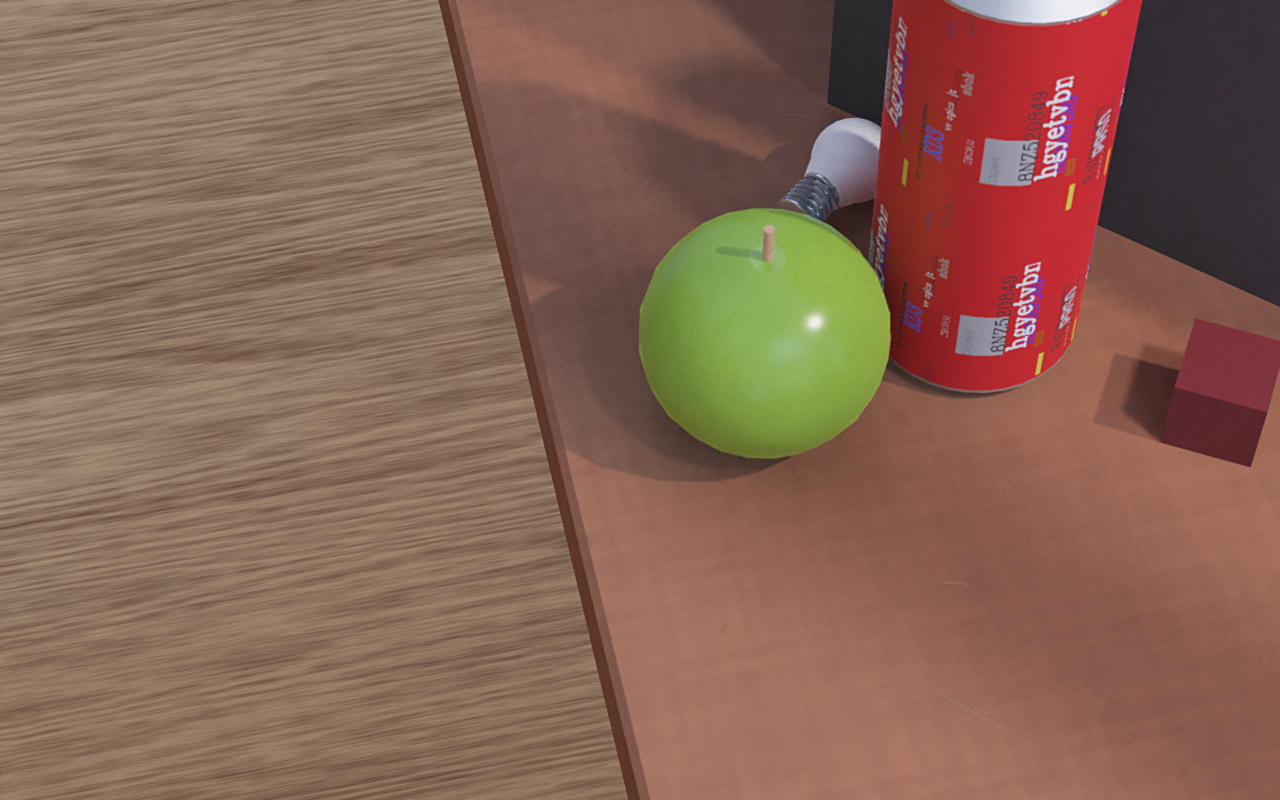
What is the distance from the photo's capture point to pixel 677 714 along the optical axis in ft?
1.94

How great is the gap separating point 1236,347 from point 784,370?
114mm

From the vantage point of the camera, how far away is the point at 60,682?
148.3 cm

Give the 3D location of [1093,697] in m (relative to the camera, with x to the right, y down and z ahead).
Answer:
(0.103, 0.067, 0.592)

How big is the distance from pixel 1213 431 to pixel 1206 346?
0.02 m

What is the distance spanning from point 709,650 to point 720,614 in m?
0.01

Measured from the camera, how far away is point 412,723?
4.807 feet

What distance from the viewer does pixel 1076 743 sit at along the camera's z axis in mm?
585

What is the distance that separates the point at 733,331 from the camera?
593 millimetres

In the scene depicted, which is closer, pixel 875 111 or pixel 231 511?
pixel 875 111

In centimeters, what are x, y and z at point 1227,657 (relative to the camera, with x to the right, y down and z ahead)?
(13.4, 5.9, 59.8)

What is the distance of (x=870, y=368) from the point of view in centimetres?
60.6

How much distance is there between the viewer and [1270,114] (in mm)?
616

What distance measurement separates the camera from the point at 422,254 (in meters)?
1.67

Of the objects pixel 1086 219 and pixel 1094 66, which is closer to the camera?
pixel 1094 66

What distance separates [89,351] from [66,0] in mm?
316

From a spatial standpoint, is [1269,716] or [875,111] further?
[875,111]
